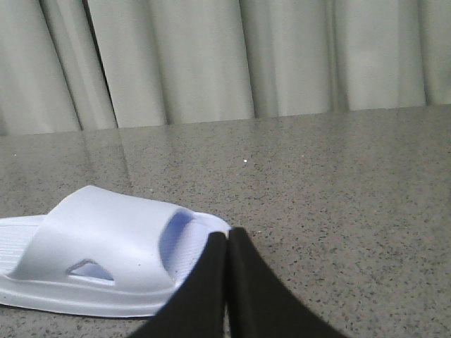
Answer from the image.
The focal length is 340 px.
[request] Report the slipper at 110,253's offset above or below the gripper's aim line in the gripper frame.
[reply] down: 59 millimeters
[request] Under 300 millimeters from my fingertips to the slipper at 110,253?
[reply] yes
